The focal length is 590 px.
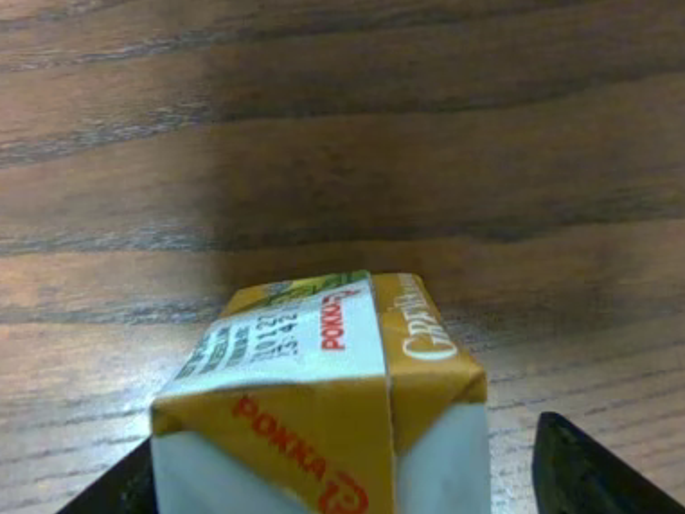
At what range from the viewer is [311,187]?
0.12 metres

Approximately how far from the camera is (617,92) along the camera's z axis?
11.2 cm

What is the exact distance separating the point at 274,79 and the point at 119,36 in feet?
0.10

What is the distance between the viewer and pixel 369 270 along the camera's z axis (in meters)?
0.12

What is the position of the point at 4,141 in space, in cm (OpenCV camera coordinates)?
(-6.6, -2.3, 11.4)

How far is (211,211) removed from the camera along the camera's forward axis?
0.379 ft

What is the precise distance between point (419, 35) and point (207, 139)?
0.04 m

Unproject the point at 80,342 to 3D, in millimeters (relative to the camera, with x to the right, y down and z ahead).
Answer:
(-54, 17, 120)

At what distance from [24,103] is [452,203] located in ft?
0.28

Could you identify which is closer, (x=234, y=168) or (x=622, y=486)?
(x=622, y=486)

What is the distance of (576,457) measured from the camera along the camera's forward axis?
78 mm

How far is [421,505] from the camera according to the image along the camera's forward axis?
0.217 ft

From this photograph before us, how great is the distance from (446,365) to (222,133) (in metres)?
0.07

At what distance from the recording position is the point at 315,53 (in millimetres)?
111

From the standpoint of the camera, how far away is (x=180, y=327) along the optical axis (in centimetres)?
11.9

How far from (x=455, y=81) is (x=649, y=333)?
6.5 cm

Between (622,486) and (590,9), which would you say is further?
(590,9)

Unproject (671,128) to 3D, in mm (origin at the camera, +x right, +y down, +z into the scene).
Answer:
(64, -25, 113)

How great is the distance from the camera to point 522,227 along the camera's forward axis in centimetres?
11.6

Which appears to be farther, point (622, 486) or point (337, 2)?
point (337, 2)
